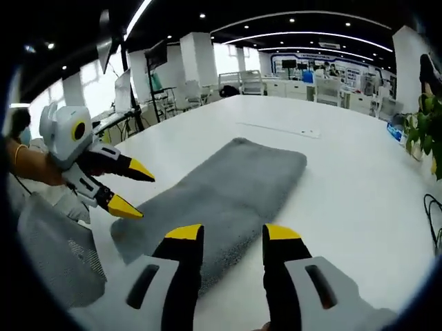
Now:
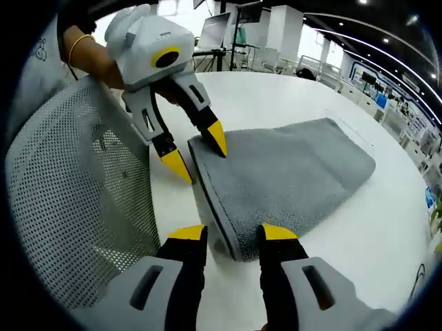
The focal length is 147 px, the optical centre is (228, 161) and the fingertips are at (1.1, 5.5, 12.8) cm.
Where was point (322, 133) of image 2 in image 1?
[230, 159]
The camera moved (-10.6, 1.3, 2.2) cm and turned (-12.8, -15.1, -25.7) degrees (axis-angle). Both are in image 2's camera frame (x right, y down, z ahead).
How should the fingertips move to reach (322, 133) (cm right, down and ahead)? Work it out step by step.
In image 1: (230, 159)
Lens distortion: too large to triangulate
Estimated depth ~ 26.5 cm
Right of the camera ~ 20.2 cm
Down from the camera ~ -6.0 cm
Offset = (right, down, depth) - fingertips = (20.2, -6.0, 26.5) - (1.1, 5.5, 12.8) = (19.1, -11.5, 13.7) cm
Between the fingers? no
